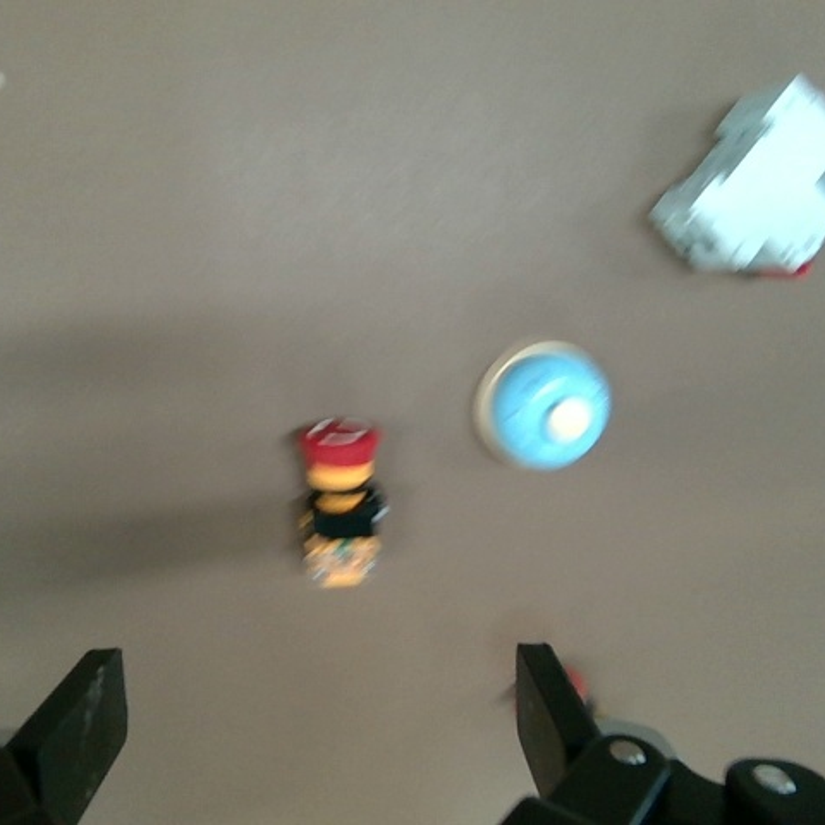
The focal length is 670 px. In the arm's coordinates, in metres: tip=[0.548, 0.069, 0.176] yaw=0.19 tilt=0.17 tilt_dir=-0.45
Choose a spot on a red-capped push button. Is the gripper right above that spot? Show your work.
Red-capped push button: at (339, 506)
Going straight down, the gripper lands at: (292, 459)
Error right in the image ≈ 0.021 m
Error up in the image ≈ -0.017 m
Image right, in the arm's axes = (cos(yaw), sin(yaw)) = (cos(0.19), sin(0.19)) = (0.982, 0.189)
Image up, in the arm's axes = (-sin(yaw), cos(yaw)) = (-0.189, 0.982)
Move = error right · image right + error up · image up = 0.021 · (0.982, 0.189) + (-0.017) · (-0.189, 0.982) = (0.024, -0.013) m
New position = tip + move = (0.548, 0.069) + (0.024, -0.013) = (0.572, 0.056) m
Distance to move = √(0.024² + (-0.013)²) = 0.027 m
Lined up (within 0.02 m)? 0.027 ≥ 0.02, so no
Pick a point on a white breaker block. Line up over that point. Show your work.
White breaker block: at (757, 181)
Going straight down, the gripper lands at: (292, 459)
Error right in the image ≈ 0.222 m
Error up in the image ≈ 0.131 m
Image right, in the arm's axes = (cos(yaw), sin(yaw)) = (cos(0.19), sin(0.19)) = (0.982, 0.189)
Image up, in the arm's axes = (-sin(yaw), cos(yaw)) = (-0.189, 0.982)
Move = error right · image right + error up · image up = 0.222 · (0.982, 0.189) + 0.131 · (-0.189, 0.982) = (0.193, 0.171) m
New position = tip + move = (0.548, 0.069) + (0.193, 0.171) = (0.741, 0.240) m
Distance to move = √(0.193² + 0.171²) = 0.258 m
Already lined up (within 0.02 m)? 0.258 ≥ 0.02, so no
